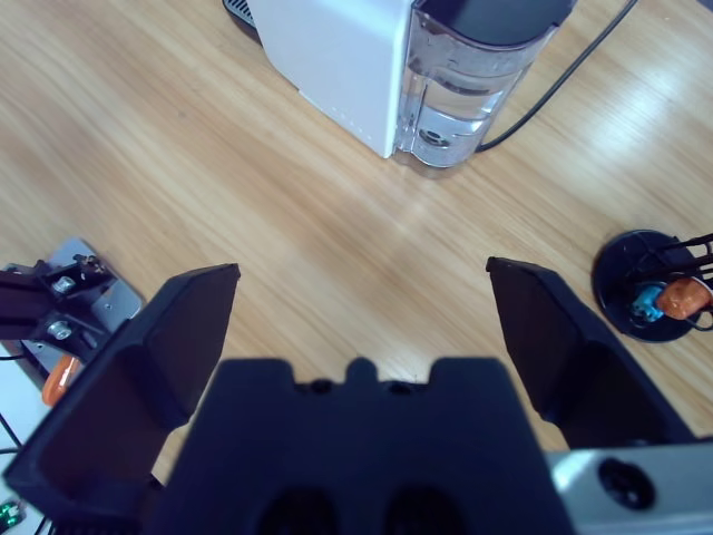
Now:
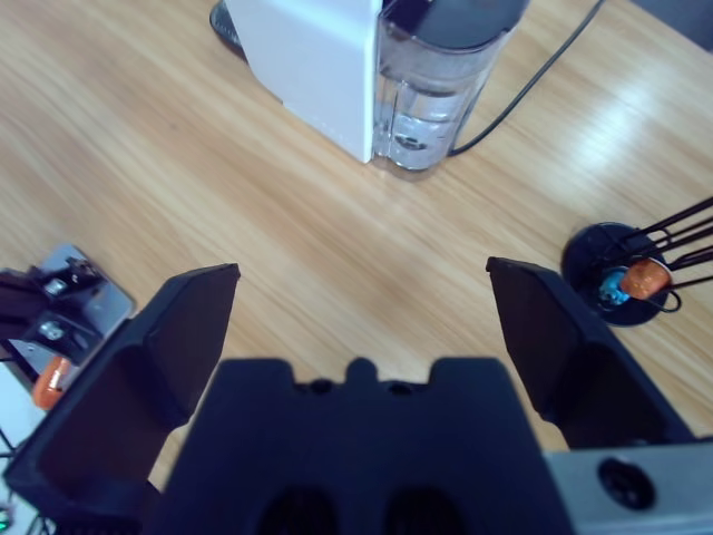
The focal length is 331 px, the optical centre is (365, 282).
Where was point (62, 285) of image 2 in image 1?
[70, 283]
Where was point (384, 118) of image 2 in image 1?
[410, 113]
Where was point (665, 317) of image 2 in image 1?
[697, 333]
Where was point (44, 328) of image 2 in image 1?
[52, 327]
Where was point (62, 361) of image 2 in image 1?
[72, 360]
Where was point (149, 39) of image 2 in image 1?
[158, 18]
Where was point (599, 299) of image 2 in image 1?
[632, 314]
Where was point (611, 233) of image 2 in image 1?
[647, 242]
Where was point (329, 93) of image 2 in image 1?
[349, 83]
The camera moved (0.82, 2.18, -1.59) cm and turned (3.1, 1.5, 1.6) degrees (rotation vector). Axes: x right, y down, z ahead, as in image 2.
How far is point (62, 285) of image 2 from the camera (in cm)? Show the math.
Match in image 1: (70, 283)
Lens distortion: small
Corrected for the turn = (70, 283) rotated by (-3.1, -1.5, -1.6) degrees = (54, 310)
Shift in y = 310 − 285 = 25 px
Pixels from centre = 310 − 282 = 28 px
Depth = (focal length × move down − pixels from centre × move ahead) ÷ shift = (331 × 2.18 − 28 × (-1.59)) ÷ 25 = (721.58 − (-44.52)) ÷ 25 = 766.1 ÷ 25 = 30.6 cm
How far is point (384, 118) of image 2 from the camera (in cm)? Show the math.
Match in image 1: (410, 113)
Lens distortion: small
Corrected for the turn = (410, 113) rotated by (-3.1, -1.5, -1.6) degrees = (396, 134)
Shift in y = 134 − 118 = 16 px
Pixels from centre = 134 − 282 = -148 px
Depth = (focal length × move down − pixels from centre × move ahead) ÷ shift = (331 × 2.18 − (-148) × (-1.59)) ÷ 16 = (721.58 − 235.32) ÷ 16 = 486.26 ÷ 16 = 30.4 cm
